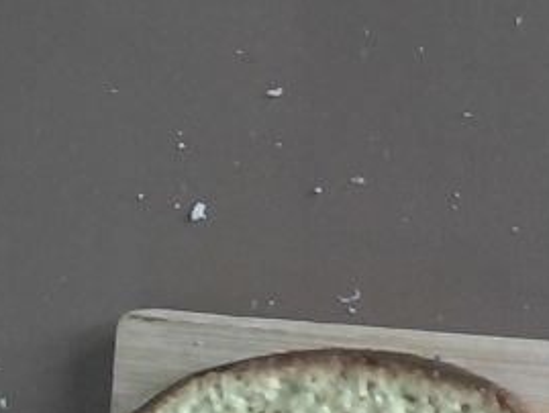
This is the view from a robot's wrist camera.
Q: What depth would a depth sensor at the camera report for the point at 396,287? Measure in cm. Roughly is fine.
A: Somewhere near 23 centimeters.
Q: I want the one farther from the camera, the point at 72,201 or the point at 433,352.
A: The more distant is the point at 72,201.
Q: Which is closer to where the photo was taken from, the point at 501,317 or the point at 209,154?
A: Should be the point at 501,317.
